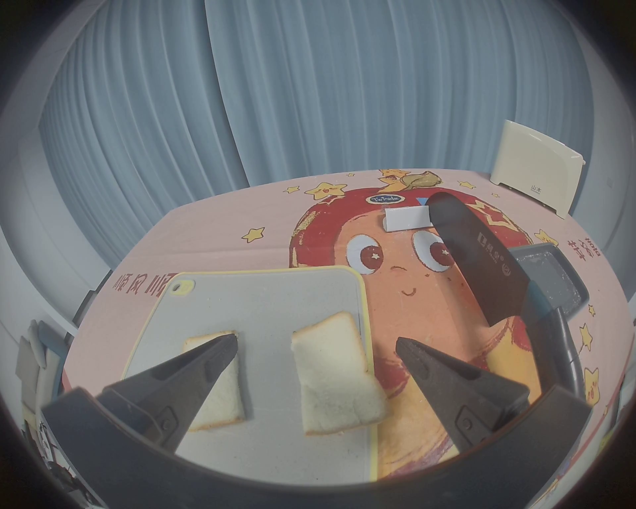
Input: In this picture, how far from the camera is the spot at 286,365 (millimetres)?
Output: approximately 111 millimetres
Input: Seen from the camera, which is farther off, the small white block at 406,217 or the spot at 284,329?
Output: the small white block at 406,217
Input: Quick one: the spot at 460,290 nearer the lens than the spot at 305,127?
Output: yes
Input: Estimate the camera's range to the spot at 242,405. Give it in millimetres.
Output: approximately 89 millimetres
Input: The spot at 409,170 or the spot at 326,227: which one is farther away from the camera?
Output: the spot at 409,170
